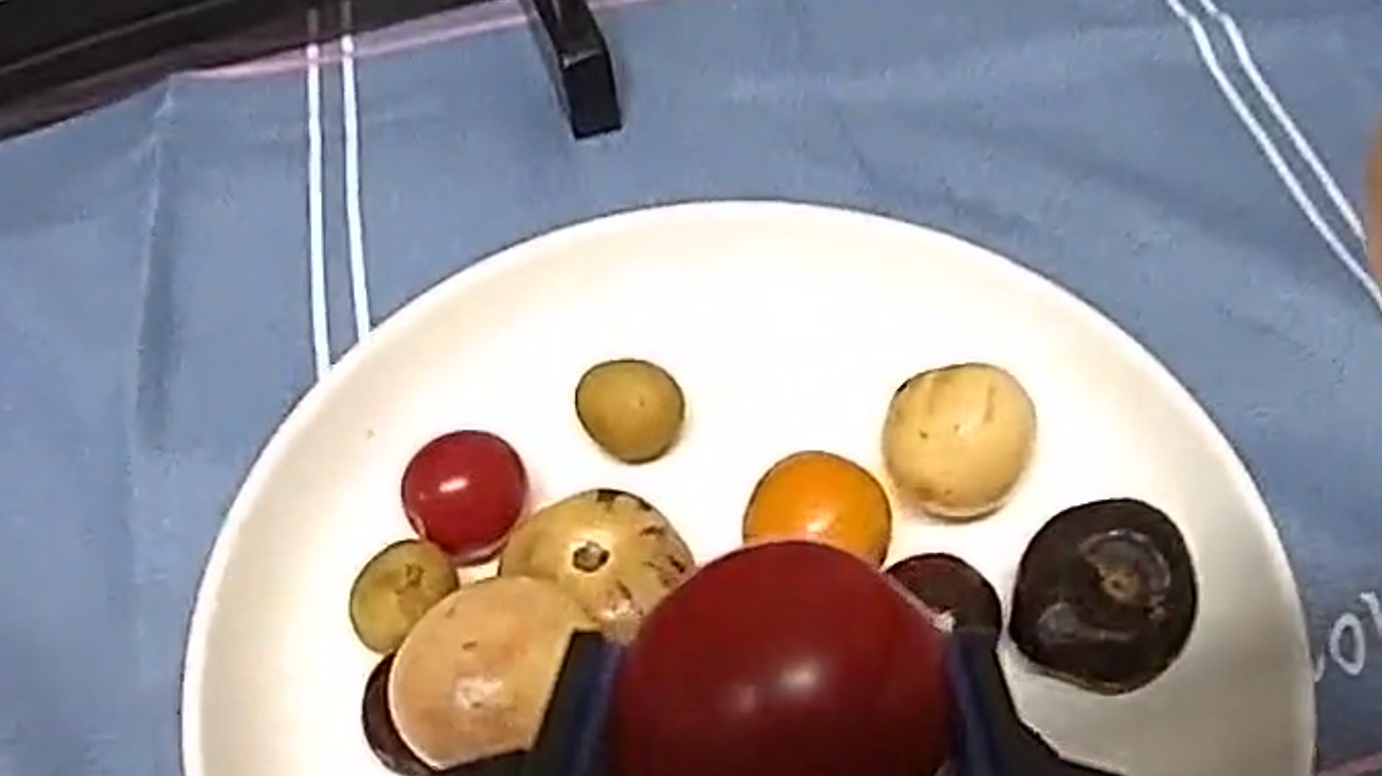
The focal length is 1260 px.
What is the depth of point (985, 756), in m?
0.10
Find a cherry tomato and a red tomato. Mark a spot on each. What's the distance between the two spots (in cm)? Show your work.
Cherry tomato: at (461, 486), depth ≈ 29.0 cm
Red tomato: at (779, 734), depth ≈ 10.0 cm
Gap in the image plane ≈ 7.4 cm
Depth gap = 29.0 − 10.0 = 19.0 cm
Straight-line distance = √(gap in the image plane² + depth gap²) = √(7.4² + 19.0²) = 20.4 cm
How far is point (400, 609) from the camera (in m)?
0.27
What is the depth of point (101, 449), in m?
0.32
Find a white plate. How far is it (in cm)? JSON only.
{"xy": [367, 373], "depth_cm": 30.7}
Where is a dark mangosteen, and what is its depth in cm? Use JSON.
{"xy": [1104, 592], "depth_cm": 27.9}
